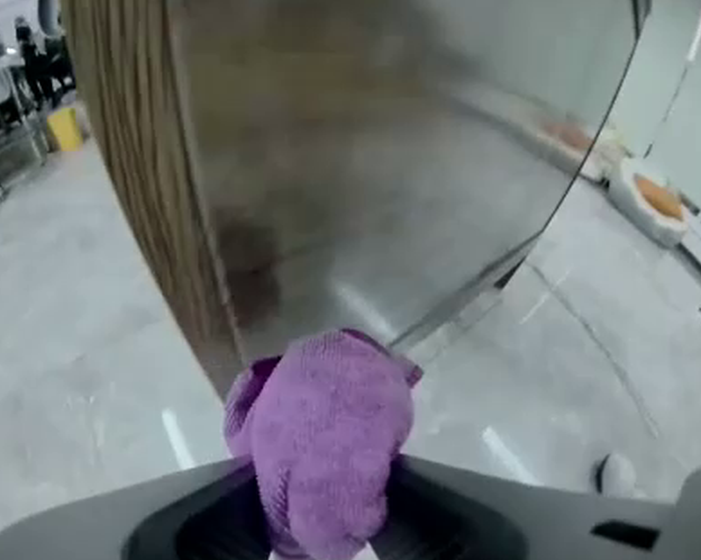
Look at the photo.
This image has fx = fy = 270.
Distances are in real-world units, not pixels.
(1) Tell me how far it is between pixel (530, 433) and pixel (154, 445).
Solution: 75.0cm
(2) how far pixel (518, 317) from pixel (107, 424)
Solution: 100.8cm
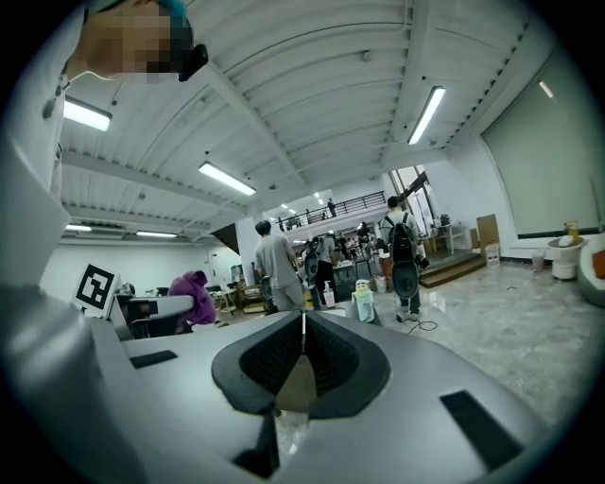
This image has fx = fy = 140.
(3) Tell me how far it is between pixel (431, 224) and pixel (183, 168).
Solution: 608.7cm
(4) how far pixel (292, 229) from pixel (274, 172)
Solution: 207.1cm
